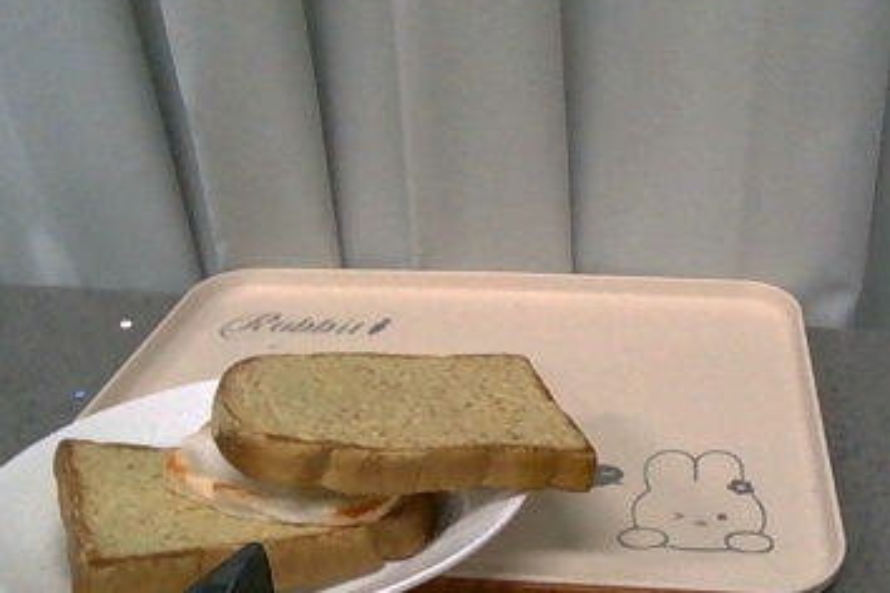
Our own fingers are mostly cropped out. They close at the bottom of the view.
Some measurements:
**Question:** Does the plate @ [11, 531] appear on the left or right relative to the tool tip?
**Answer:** Left

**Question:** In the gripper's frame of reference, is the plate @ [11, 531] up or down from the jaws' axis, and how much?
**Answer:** Down by 19.3 cm

